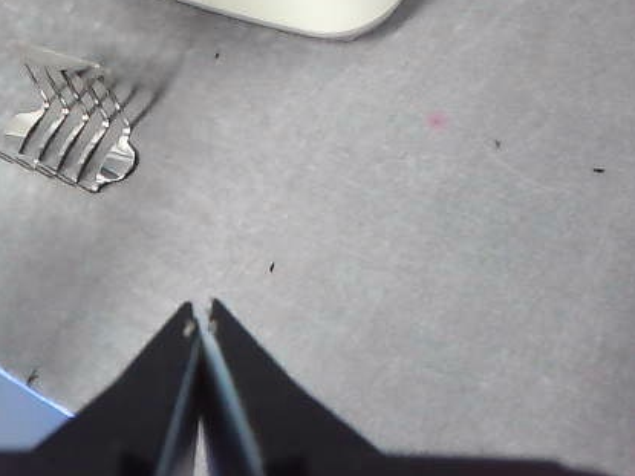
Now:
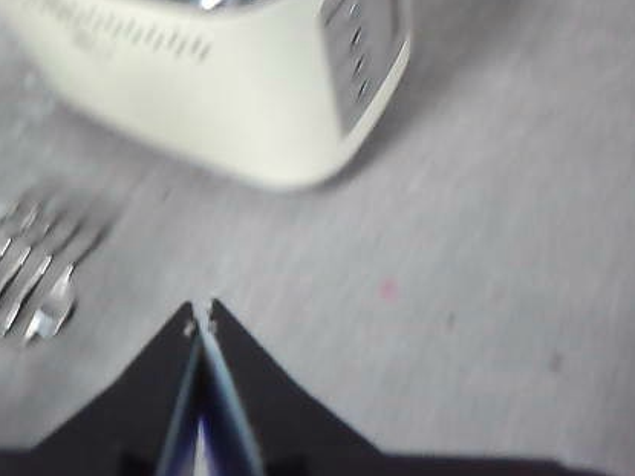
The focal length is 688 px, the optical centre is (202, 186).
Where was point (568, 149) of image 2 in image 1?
out of view
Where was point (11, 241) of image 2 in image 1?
[68, 110]
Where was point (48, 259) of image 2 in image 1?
[105, 124]
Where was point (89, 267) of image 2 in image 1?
[148, 124]
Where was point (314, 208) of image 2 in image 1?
[362, 57]
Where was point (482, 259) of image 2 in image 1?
[526, 88]
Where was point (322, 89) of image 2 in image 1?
out of view
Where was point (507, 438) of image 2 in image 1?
[552, 239]
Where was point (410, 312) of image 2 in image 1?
[458, 140]
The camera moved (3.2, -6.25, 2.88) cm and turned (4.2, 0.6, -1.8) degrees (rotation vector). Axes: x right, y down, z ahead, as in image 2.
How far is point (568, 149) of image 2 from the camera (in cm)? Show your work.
Same point in image 1: out of view, so can't triangulate
Depth by eye ≈ 40.4 cm
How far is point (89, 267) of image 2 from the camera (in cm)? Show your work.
Same point in image 1: (148, 124)
Lens distortion: small
Without the rotation = (148, 124) rotated by (-4.2, -0.6, 1.8) degrees = (142, 173)
Shift in y = 173 - 267 = -94 px
Pixels from centre = 173 - 186 = -13 px
Depth = (focal length × move down - pixels from centre × move ahead) / shift = (688 × (-6.25) - (-13) × 2.88) / (-94) = (-4300 - (-37.44)) / (-94) = -4262.56 / (-94) = 45.3 cm
